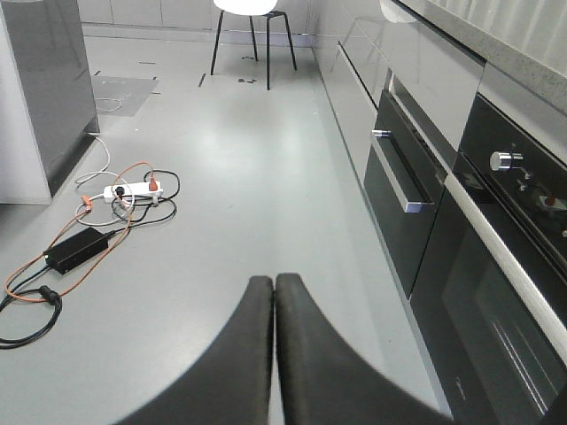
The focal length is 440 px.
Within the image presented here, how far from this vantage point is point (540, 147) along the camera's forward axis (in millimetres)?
650

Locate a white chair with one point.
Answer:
(252, 10)

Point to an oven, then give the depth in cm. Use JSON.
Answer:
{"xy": [496, 293], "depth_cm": 77.8}

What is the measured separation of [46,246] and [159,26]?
272.4 cm

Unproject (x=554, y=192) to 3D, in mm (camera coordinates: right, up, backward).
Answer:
(398, 2, -623)

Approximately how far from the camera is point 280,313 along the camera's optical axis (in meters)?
0.096

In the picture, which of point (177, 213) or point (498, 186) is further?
point (177, 213)

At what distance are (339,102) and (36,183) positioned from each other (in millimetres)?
1494

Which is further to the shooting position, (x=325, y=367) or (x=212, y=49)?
(x=212, y=49)

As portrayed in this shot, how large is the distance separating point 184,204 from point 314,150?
778mm

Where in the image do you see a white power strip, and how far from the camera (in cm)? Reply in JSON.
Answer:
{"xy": [128, 189], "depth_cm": 172.4}

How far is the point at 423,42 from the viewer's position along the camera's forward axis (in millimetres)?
1111

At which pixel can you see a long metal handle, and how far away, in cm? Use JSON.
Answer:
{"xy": [392, 173], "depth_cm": 123.9}

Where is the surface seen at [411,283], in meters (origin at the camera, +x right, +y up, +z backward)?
(0.387, -0.250, -1.224)

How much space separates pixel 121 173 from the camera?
6.220 feet

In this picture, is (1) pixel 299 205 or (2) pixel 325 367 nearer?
(2) pixel 325 367

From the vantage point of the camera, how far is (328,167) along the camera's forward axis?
2.058 metres

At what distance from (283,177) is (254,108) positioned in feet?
2.647

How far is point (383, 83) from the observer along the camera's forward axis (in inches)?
58.98

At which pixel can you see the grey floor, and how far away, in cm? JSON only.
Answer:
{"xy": [258, 169], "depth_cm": 200.2}

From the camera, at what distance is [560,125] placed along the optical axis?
60.6 centimetres

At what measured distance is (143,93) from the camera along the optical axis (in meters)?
2.704

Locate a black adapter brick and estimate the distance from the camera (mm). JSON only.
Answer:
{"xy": [78, 249], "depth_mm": 1397}
